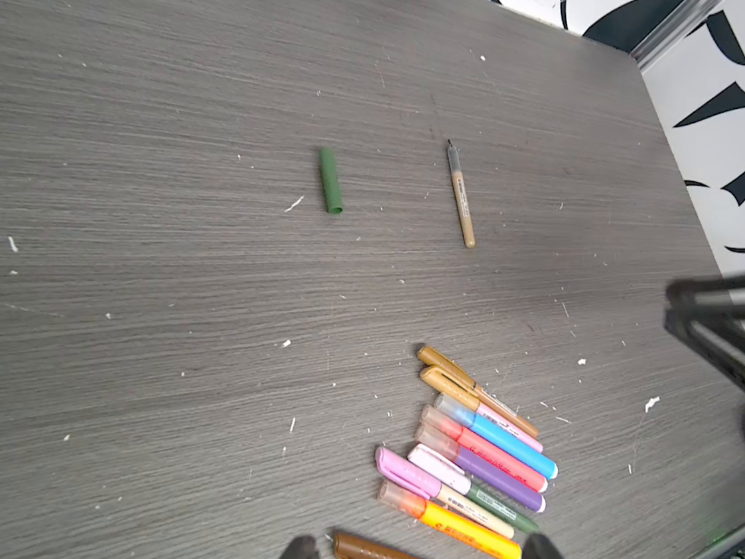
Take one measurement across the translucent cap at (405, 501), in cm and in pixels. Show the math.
True size: about 4.0 cm
Edges: (379, 488), (425, 511)
Size in the image = sqrt((425 - 379)^2 + (511 - 488)^2) = 51 px
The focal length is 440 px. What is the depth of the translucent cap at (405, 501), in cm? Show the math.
Distance from the camera = focal length * true size / size in the image = 440 * 4.0 / 51 = 34.5 cm
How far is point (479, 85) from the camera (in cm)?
56.8
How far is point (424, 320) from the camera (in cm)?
41.1
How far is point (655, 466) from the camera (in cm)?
49.6
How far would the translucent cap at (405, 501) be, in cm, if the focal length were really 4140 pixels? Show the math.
Distance from the camera = focal length * true size / size in the image = 4140 * 4.0 / 51 = 324.7 cm
